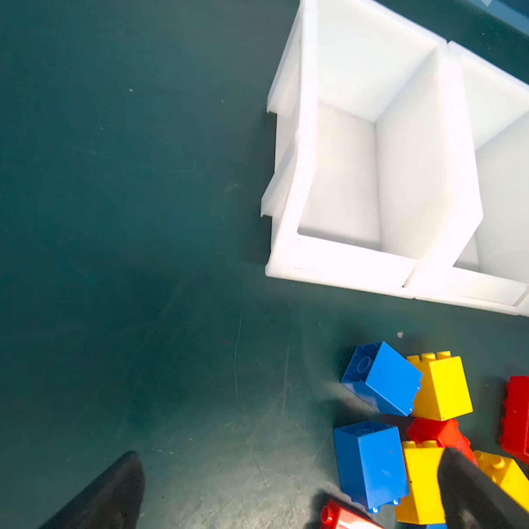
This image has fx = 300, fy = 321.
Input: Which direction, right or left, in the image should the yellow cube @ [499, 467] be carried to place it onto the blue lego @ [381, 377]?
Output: left
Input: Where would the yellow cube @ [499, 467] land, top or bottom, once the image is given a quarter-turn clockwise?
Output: bottom
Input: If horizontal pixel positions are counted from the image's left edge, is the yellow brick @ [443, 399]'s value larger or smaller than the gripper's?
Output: larger
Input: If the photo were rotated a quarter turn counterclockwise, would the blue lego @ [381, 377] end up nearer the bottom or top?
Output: top
